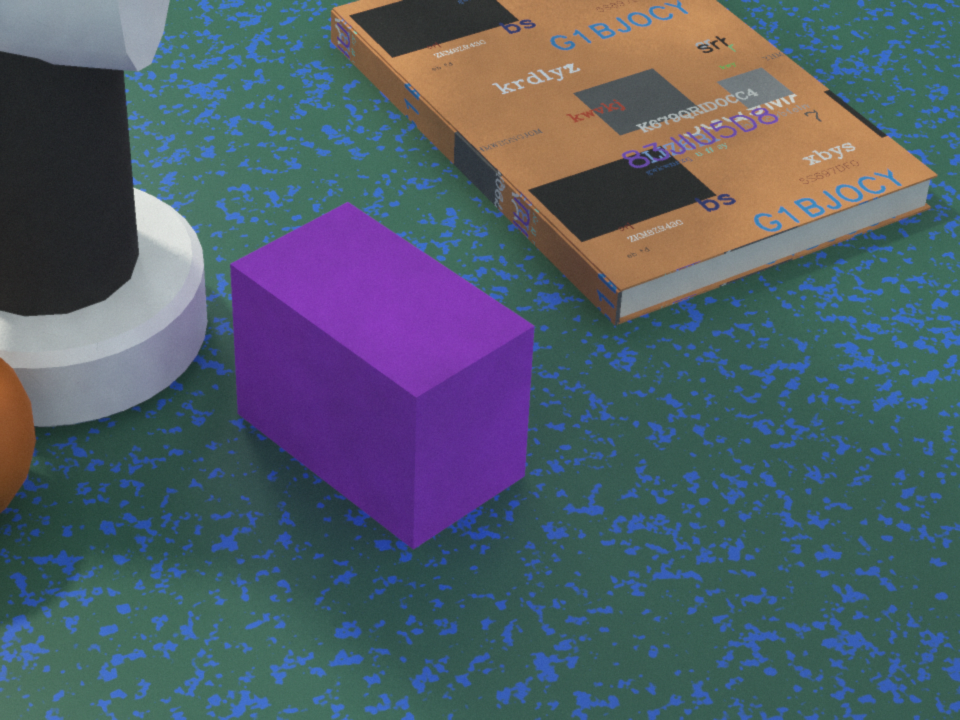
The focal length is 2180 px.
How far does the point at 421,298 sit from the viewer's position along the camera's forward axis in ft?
2.406

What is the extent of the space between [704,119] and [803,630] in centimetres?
27.2

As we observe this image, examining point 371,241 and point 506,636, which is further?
point 371,241

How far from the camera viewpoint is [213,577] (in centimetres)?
72.6

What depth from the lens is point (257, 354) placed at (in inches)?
29.85

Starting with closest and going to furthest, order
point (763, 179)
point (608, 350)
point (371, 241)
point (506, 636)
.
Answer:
point (506, 636) < point (371, 241) < point (608, 350) < point (763, 179)

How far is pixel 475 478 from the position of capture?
2.445ft

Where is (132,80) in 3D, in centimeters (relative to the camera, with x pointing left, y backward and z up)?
(15.1, -95.1, 12.2)

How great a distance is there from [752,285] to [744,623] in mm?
181

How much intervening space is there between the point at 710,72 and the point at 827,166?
0.080m

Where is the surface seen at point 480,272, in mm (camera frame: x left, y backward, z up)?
(0, -856, 34)

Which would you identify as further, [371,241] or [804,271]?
[804,271]

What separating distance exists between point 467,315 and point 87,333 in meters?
0.139

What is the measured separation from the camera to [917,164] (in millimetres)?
893

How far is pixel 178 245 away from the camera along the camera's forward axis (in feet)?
2.643

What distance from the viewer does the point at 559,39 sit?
95.6cm

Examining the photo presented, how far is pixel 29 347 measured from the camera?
2.489ft
